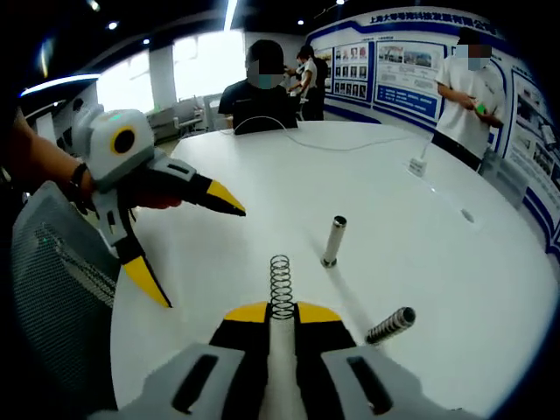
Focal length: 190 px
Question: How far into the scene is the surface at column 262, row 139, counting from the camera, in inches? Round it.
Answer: 20

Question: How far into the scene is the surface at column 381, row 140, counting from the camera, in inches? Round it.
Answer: 22

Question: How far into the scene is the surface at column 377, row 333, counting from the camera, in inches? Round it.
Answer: 4

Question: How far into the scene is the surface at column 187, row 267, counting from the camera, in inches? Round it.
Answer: 7

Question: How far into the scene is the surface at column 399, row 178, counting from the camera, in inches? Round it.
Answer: 13

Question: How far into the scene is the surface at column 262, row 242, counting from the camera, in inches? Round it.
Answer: 8

